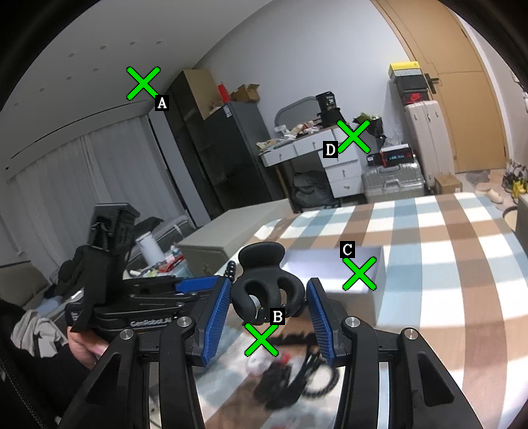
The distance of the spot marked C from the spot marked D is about 1.68 m.
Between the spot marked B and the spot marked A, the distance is 3.16 m.
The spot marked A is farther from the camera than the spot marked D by 0.26 m.
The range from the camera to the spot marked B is 0.27 m.
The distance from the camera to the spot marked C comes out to 0.30 m.
